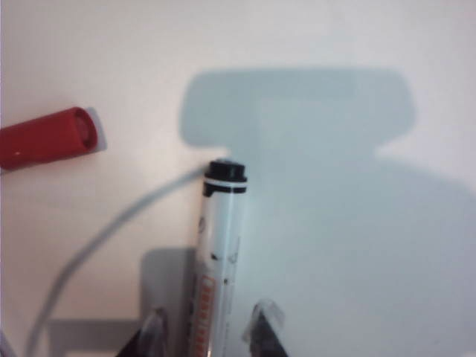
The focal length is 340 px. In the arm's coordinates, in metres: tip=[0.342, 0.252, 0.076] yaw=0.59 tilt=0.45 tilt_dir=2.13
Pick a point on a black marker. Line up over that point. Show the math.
Black marker: pixel (217, 260)
Spot straight below the gripper: (216, 280)
Gap right in the image: about 0.000 m
Gap up in the image: about 0.007 m
Image right, in the arm's axes = (cos(yaw), sin(yaw)) = (cos(0.59), sin(0.59)) = (0.831, 0.556)
Image up, in the arm's axes = (-sin(yaw), cos(yaw)) = (-0.556, 0.831)
Move = gap right * image right + gap up * image up = 0.000 * (0.831, 0.556) + 0.007 * (-0.556, 0.831) = (-0.004, 0.006) m
New position = tip + move = (0.342, 0.252) + (-0.004, 0.006) = (0.338, 0.258) m
Distance to move = sqrt((-0.004)^2 + 0.006^2) = 0.007 m
Lined up before the move (within 0.02 m)? 0.007 < 0.02, so yes
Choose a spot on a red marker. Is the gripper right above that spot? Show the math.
Red marker: pixel (47, 138)
Spot straight below the gripper: (216, 280)
Gap right in the image: about -0.056 m
Gap up in the image: about 0.047 m
Image right, in the arm's axes = (cos(yaw), sin(yaw)) = (cos(0.59), sin(0.59)) = (0.831, 0.556)
Image up, in the arm's axes = (-sin(yaw), cos(yaw)) = (-0.556, 0.831)
Move = gap right * image right + gap up * image up = -0.056 * (0.831, 0.556) + 0.047 * (-0.556, 0.831) = (-0.073, 0.008) m
New position = tip + move = (0.342, 0.252) + (-0.073, 0.008) = (0.269, 0.260) m
Distance to move = sqrt((-0.073)^2 + 0.008^2) = 0.073 m
Lined up (within 0.02 m)? 0.073 >= 0.02, so no
